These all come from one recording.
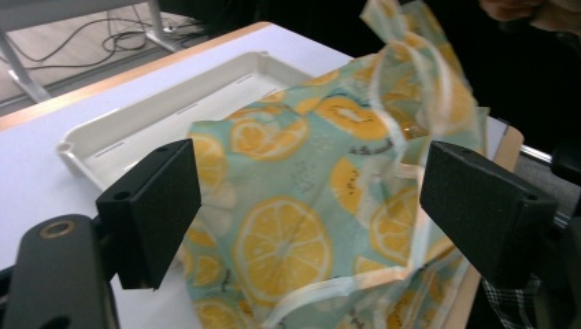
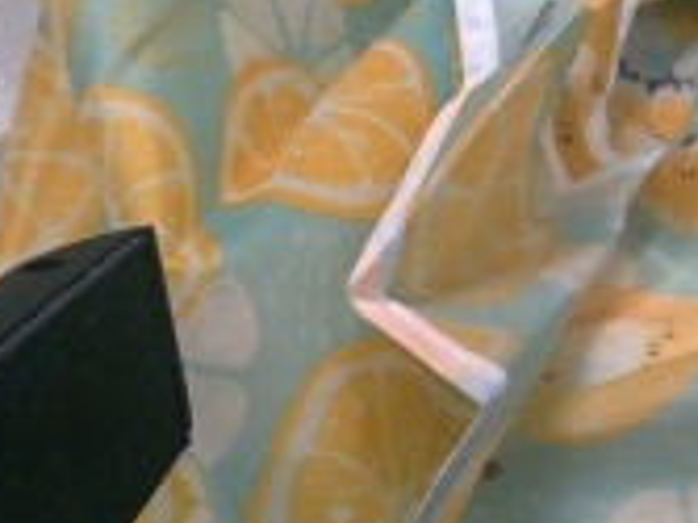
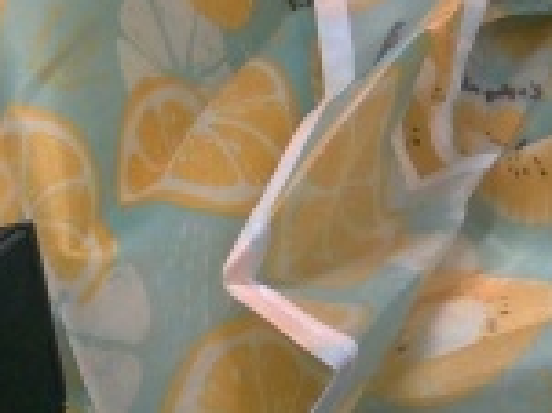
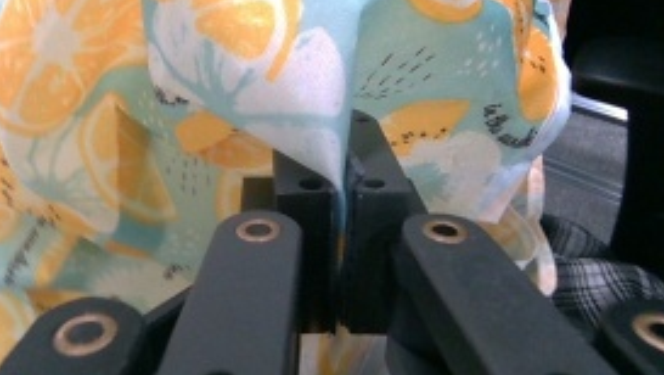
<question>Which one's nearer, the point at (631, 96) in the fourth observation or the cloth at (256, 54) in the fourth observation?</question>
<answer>the cloth at (256, 54) in the fourth observation</answer>
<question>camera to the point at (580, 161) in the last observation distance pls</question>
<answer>153.3cm</answer>
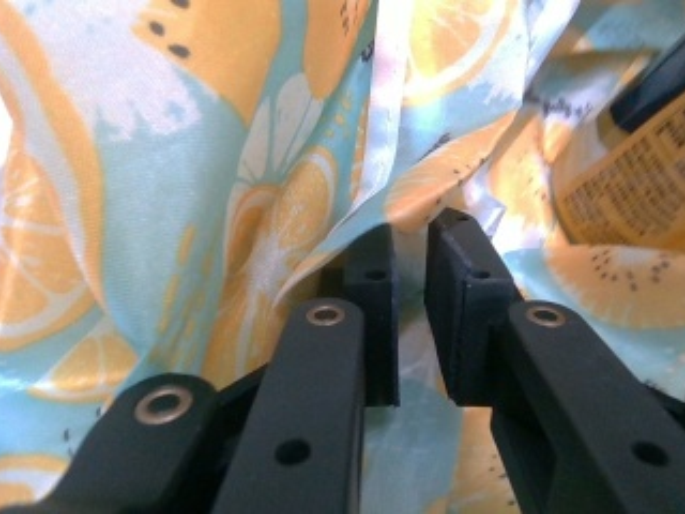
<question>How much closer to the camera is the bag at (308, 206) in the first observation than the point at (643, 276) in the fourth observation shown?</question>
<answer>24.6cm</answer>
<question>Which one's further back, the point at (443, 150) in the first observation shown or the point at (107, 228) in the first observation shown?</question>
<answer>the point at (443, 150) in the first observation shown</answer>
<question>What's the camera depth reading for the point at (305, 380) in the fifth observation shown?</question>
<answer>6.2cm</answer>
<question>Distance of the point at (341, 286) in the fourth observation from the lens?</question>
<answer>9.2cm</answer>
